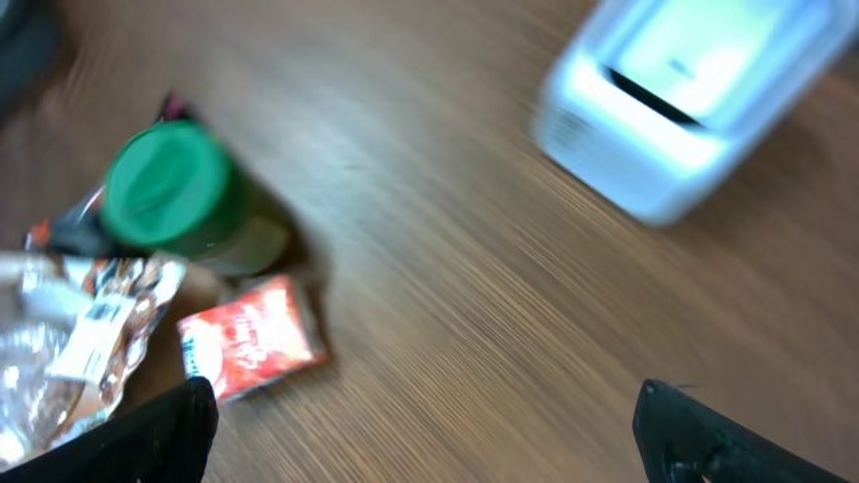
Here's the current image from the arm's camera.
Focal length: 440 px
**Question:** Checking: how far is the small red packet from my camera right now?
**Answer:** 0.250 m from the camera.

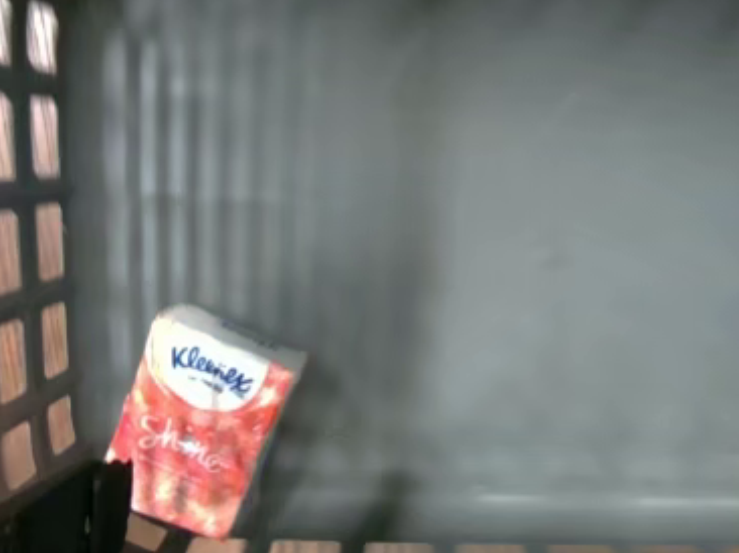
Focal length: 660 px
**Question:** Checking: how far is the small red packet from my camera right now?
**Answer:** 0.224 m from the camera.

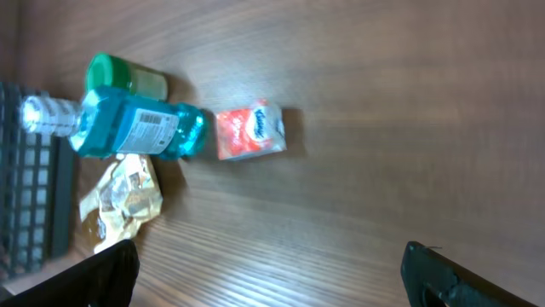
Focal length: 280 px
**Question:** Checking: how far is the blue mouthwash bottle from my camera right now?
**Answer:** 0.276 m from the camera.

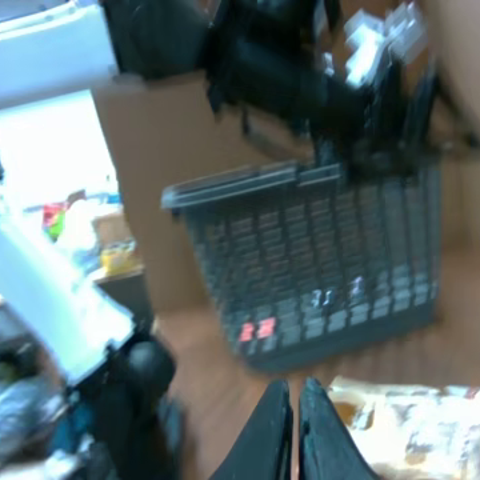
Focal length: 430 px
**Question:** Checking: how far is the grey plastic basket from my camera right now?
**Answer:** 0.592 m from the camera.

